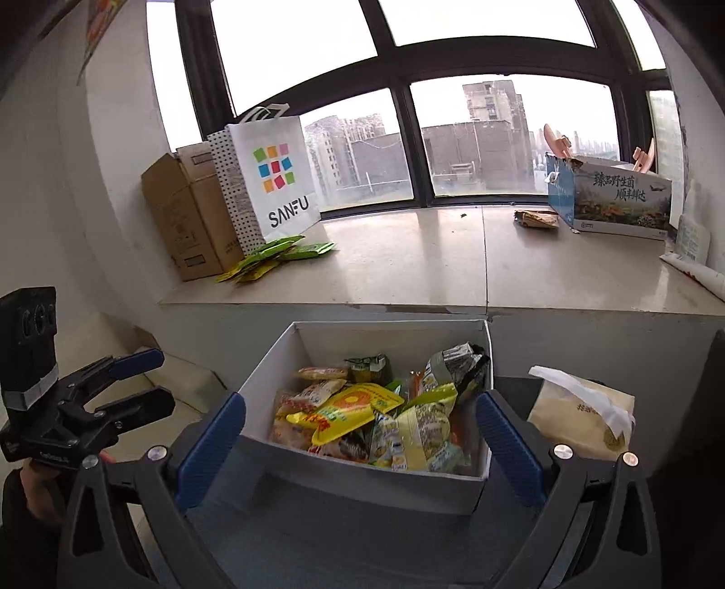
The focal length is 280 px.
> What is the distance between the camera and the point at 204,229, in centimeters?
about 65.2 cm
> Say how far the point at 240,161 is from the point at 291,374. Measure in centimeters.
about 57.7 cm
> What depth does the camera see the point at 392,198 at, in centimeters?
about 87.1 cm
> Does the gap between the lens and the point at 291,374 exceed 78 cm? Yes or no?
no
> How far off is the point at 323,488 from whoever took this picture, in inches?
about 11.3 in
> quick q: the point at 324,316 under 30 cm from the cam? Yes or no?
no
